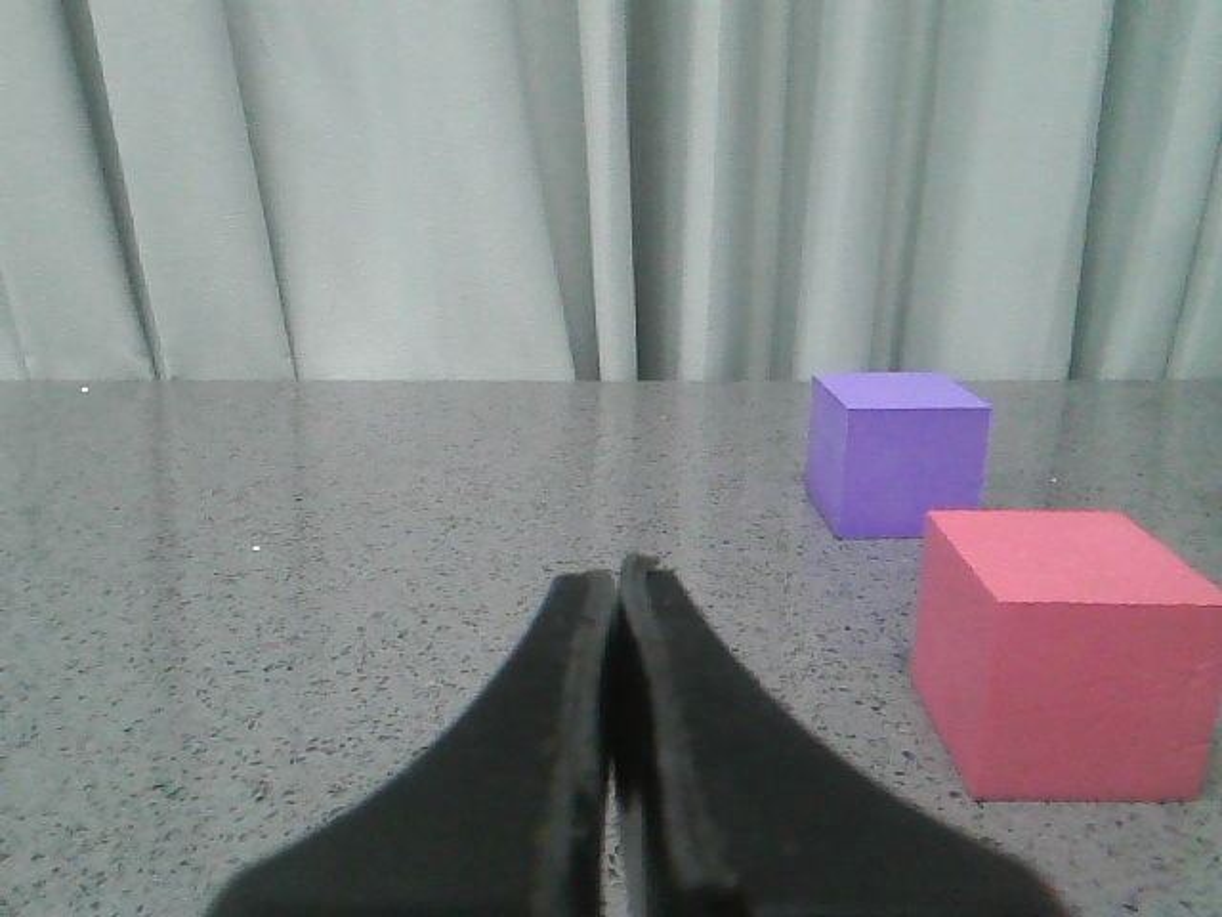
[INFO] farther target (the purple cube at x=898, y=447, the pink-red block at x=1066, y=654): the purple cube
[INFO] the purple cube at x=898, y=447 width (real): 80 mm
